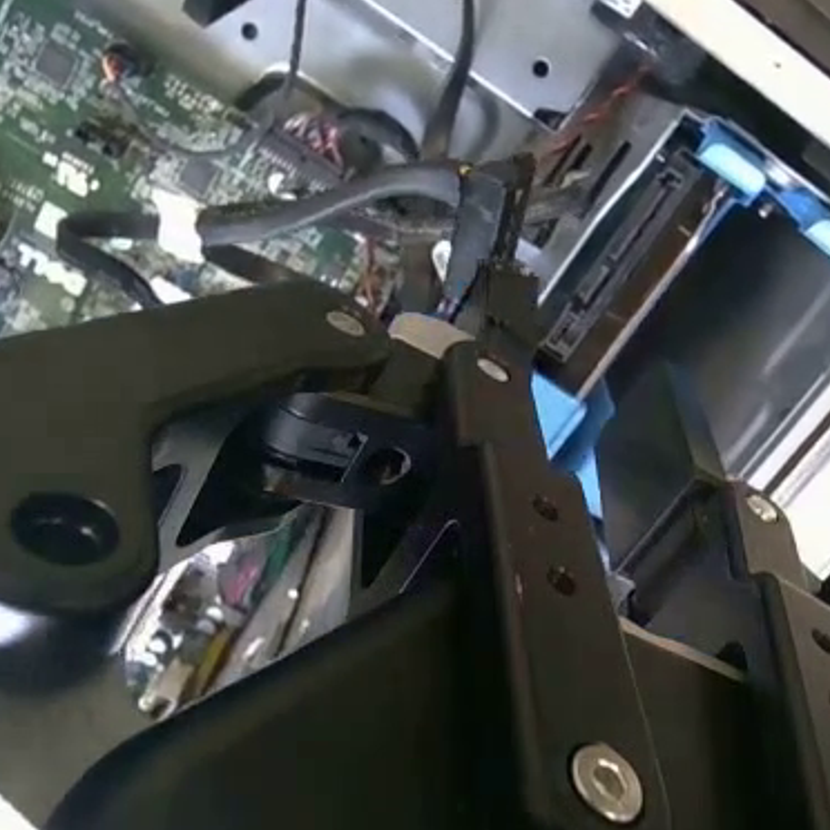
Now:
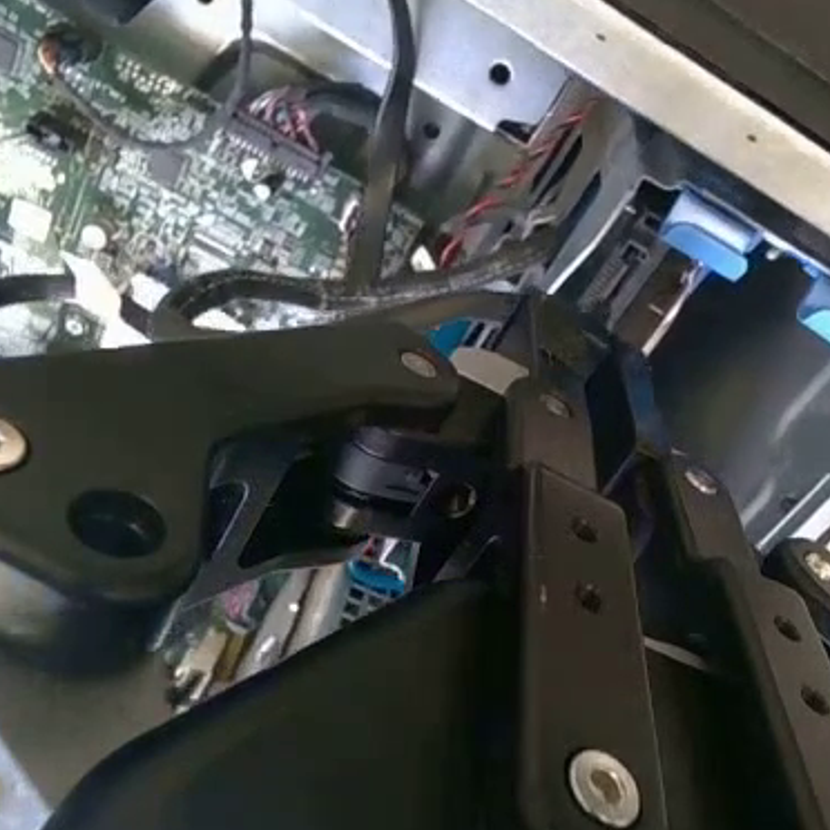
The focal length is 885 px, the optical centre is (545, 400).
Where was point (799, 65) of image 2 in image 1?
[813, 10]
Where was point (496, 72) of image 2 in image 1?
[537, 67]
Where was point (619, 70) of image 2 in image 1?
[684, 7]
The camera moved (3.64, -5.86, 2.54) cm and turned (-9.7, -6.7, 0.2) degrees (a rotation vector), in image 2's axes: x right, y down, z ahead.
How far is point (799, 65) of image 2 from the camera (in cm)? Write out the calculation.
Same point in image 1: (813, 10)
Lens distortion: small
Without the rotation = (813, 10) rotated by (9.7, 6.7, -0.2) degrees = (963, -211)
Shift in y = -211 - 65 = -276 px
Pixels from centre = -211 - 400 = -611 px
Depth = (focal length * move down - pixels from centre * move ahead) / shift = (885 * (-5.86) - (-611) * 2.54) / (-276) = (-5186.1 - (-1551.94)) / (-276) = -3634.16 / (-276) = 13.2 cm
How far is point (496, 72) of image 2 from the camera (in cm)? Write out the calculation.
Same point in image 1: (537, 67)
Lens distortion: small
Without the rotation = (537, 67) rotated by (9.7, 6.7, -0.2) degrees = (643, -121)
Shift in y = -121 - 72 = -193 px
Pixels from centre = -121 - 400 = -521 px
Depth = (focal length * move down - pixels from centre * move ahead) / shift = (885 * (-5.86) - (-521) * 2.54) / (-193) = (-5186.1 - (-1323.34)) / (-193) = -3862.76 / (-193) = 20.0 cm
